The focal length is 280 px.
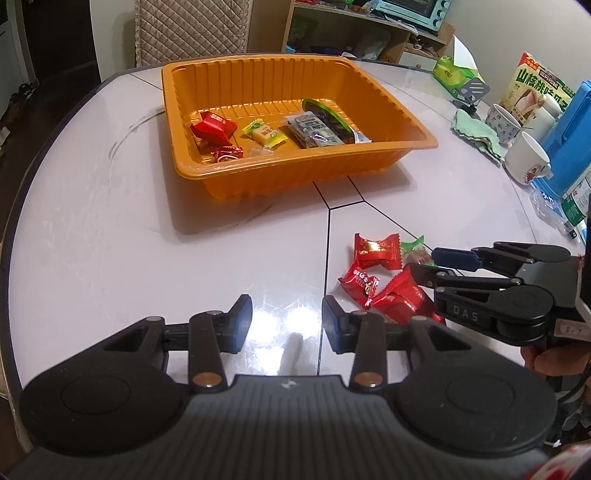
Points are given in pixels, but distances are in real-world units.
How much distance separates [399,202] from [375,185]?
0.03 m

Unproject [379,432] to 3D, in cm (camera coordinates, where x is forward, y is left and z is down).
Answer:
(4.2, -1.8, 3.9)

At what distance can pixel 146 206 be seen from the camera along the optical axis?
23.8 centimetres

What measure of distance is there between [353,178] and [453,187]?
0.17 metres

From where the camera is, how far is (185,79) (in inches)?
11.32

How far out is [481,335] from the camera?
0.22m

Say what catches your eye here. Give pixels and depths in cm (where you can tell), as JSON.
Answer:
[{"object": "green-wrapped candy", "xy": [413, 251], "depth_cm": 24.8}, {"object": "blue jug", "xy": [569, 140]}, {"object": "orange tray", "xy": [295, 173], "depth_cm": 25.2}]

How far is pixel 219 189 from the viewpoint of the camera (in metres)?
0.24

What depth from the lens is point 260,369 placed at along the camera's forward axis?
0.599 ft

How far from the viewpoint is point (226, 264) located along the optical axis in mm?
223

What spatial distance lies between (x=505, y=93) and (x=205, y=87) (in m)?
0.75

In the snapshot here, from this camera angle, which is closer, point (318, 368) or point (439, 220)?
point (318, 368)

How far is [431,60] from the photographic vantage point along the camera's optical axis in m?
1.07

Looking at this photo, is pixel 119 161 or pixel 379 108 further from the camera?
pixel 379 108

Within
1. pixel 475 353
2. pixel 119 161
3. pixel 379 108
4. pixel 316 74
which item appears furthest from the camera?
pixel 316 74

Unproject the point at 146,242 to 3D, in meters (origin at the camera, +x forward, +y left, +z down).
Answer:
(0.219, 0.125, 0.007)

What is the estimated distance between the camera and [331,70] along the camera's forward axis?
35.9cm

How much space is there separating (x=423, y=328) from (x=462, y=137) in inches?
20.43
